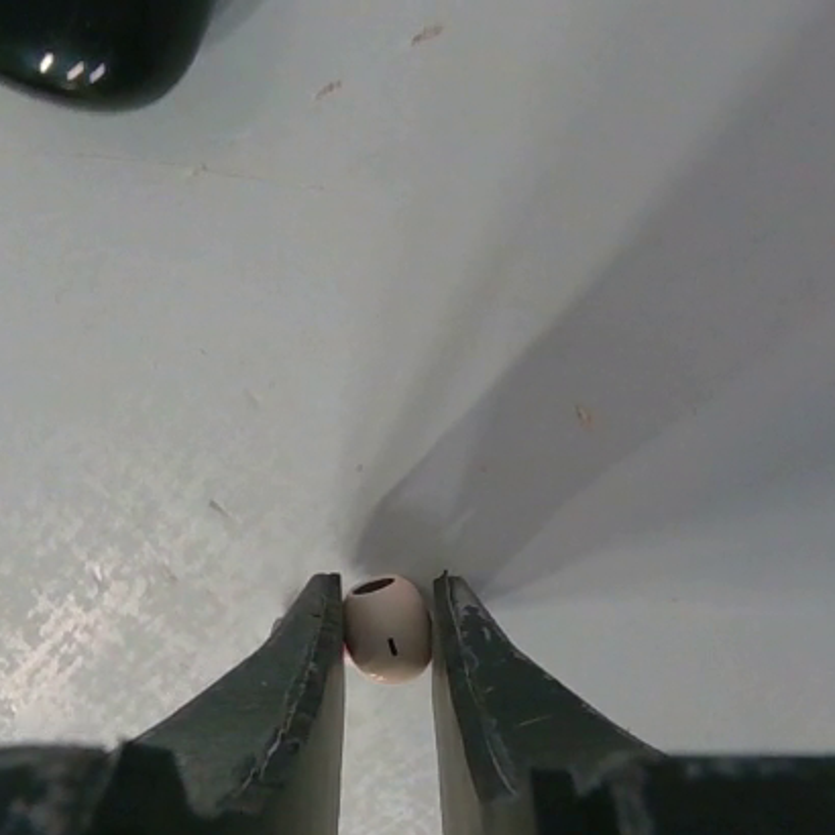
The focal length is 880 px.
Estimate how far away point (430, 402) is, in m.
0.136
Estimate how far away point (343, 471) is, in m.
0.145
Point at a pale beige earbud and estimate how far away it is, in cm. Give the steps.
Position in the image: (383, 605)
Endpoints: (387, 577), (387, 683)
Span in pixels = 683 - 577 = 106 px
Actual span ≈ 1.7 cm
Depth = focal length · actual span / span in pixels = 880 · 1.7 / 106 = 14.1 cm
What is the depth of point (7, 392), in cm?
15.4
